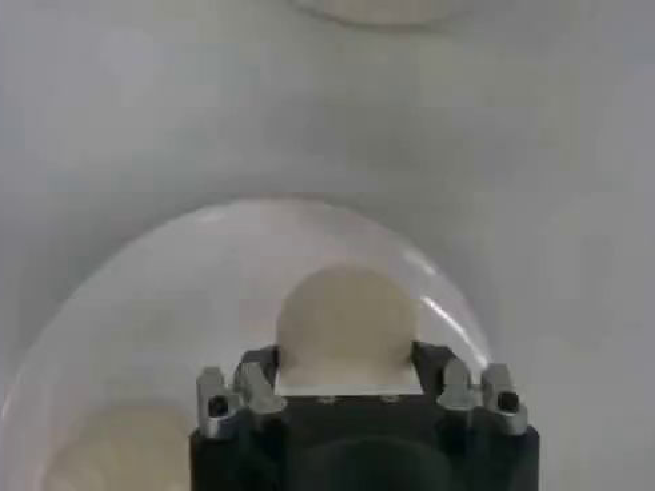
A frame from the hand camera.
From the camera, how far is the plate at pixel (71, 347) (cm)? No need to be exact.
24
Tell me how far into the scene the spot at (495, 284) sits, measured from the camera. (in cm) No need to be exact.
34
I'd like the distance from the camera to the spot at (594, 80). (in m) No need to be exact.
0.38
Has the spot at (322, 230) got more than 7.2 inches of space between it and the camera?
Yes.
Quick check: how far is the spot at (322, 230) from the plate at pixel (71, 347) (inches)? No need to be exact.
6
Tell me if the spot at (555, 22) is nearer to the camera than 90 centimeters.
Yes.
